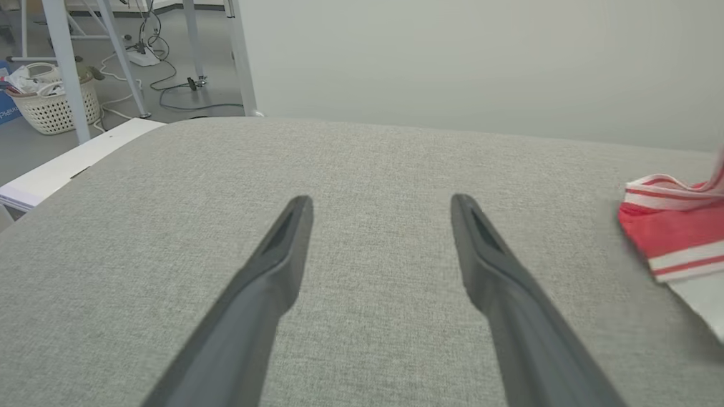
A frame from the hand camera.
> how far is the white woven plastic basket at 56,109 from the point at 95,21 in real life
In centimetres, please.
165.7 cm
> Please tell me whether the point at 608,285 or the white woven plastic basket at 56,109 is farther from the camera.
The white woven plastic basket at 56,109
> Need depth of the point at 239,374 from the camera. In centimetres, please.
6.3 cm
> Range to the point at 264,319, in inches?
2.9 in
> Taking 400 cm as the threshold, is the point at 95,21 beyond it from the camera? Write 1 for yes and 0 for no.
0
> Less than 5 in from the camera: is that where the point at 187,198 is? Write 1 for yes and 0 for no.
0
